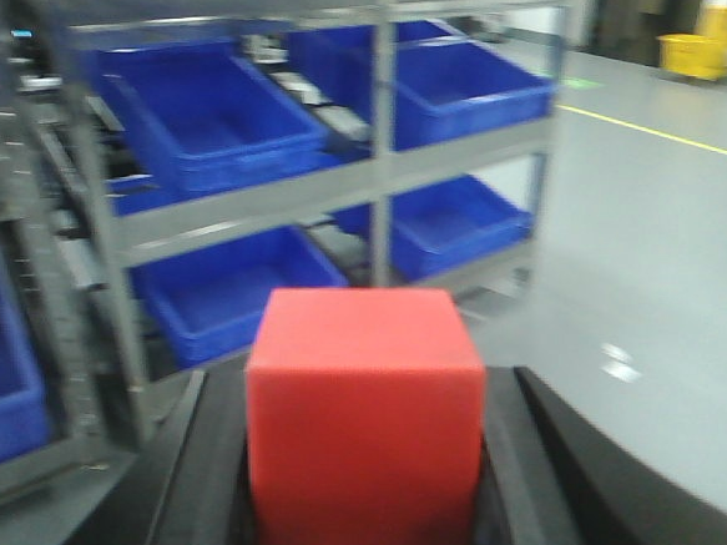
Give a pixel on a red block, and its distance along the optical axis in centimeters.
column 363, row 402, 8.8 cm

